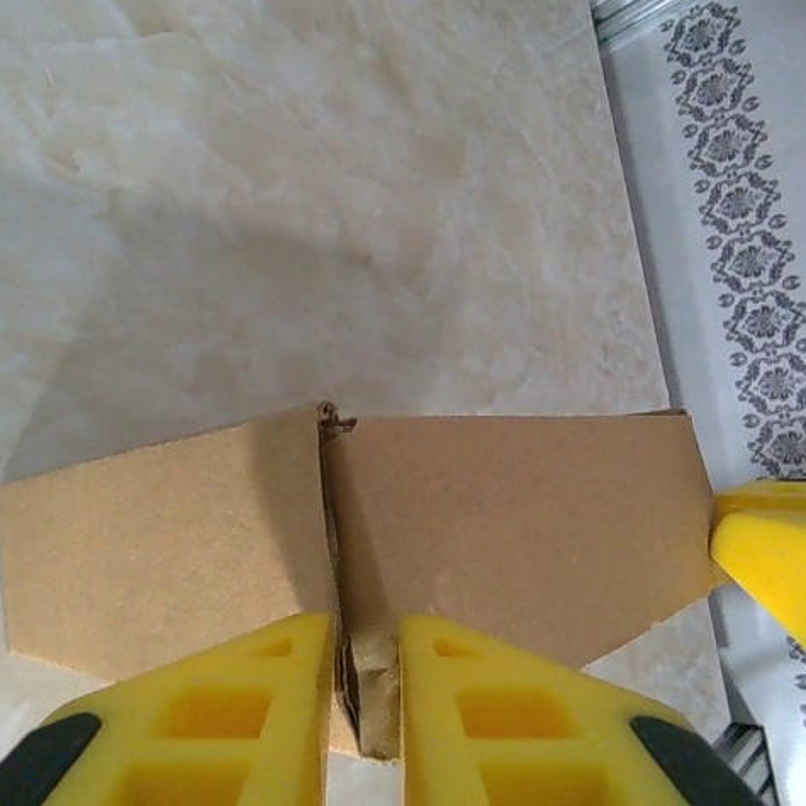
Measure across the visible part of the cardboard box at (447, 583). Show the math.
Physical size ≈ 20.4 cm
Edge pixels: (2, 575), (708, 588)
Apparent size = √((708 − 2)² + (588 − 575)²) = 706 px
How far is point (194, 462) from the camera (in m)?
0.131
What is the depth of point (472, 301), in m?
0.409
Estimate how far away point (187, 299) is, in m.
0.266
